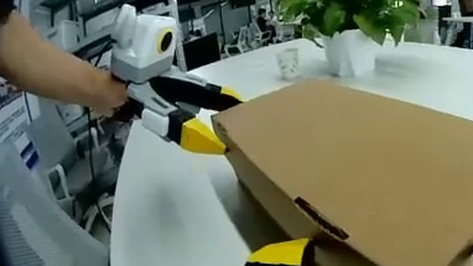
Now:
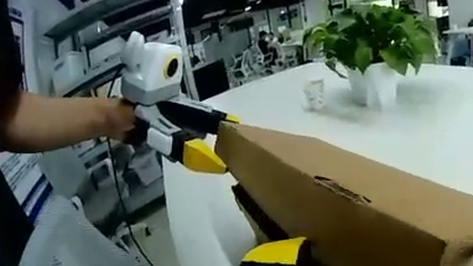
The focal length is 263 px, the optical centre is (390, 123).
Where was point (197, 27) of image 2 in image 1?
[197, 3]
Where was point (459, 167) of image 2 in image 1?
hidden
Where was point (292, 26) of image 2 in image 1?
hidden
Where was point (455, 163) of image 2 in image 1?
hidden
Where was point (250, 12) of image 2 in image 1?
out of view
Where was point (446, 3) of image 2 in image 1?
out of view
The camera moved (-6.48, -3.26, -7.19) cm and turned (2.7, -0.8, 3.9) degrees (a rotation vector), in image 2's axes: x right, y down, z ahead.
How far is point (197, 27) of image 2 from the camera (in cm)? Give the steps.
Same point in image 1: (197, 3)
Lens distortion: too large to triangulate
Estimated depth ≈ 482.2 cm
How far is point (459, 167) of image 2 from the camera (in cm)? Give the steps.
Same point in image 1: hidden, so can't triangulate
Estimated depth ≈ 43.5 cm
